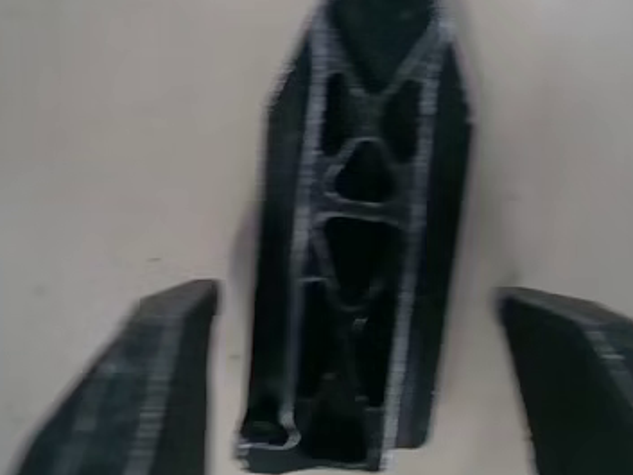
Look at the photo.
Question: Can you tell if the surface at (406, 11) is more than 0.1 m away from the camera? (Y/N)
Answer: N

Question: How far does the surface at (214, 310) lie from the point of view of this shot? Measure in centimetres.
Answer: 9.8 cm

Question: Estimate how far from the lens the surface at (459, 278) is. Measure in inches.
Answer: 4.0 in

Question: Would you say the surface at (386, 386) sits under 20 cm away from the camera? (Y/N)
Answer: Y

